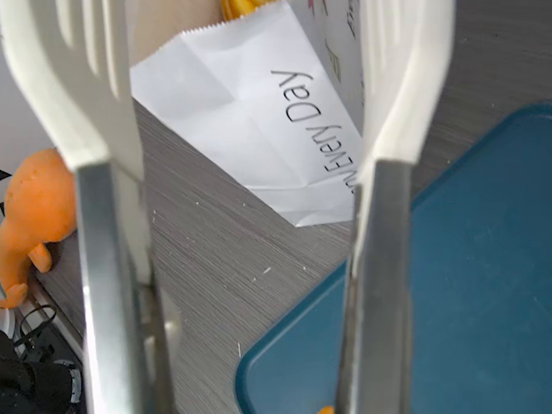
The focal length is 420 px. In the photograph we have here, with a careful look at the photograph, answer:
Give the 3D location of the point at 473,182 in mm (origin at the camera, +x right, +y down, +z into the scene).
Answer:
(171, -19, 369)

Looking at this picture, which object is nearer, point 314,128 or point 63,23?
point 63,23

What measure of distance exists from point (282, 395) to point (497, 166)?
0.886ft

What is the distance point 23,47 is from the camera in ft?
0.194

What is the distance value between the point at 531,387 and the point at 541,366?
0.016 meters

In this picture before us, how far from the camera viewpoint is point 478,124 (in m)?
0.389

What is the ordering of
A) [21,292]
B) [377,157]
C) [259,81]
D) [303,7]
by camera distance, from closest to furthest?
1. [377,157]
2. [303,7]
3. [259,81]
4. [21,292]

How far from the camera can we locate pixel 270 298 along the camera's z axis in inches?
16.78

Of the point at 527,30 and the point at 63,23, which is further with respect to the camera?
the point at 527,30

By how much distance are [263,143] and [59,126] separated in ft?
0.710

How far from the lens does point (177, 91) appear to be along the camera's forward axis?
22.7 centimetres

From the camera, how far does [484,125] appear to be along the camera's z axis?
1.267ft

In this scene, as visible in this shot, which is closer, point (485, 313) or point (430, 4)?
point (430, 4)

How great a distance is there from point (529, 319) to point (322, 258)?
175 millimetres

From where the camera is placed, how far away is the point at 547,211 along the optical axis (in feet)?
1.112

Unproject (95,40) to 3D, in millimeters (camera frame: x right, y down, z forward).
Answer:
(-31, -27, 70)

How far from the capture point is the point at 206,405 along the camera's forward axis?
42.0 cm

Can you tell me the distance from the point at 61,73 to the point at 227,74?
164 mm

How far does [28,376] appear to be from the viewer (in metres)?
0.422

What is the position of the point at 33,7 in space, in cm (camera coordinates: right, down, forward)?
(-3.6, -2.8, 6.0)

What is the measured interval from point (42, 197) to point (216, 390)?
12.52 inches

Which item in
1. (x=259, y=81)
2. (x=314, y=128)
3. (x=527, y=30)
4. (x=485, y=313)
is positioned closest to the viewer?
(x=259, y=81)

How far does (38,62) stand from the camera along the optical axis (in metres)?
0.059
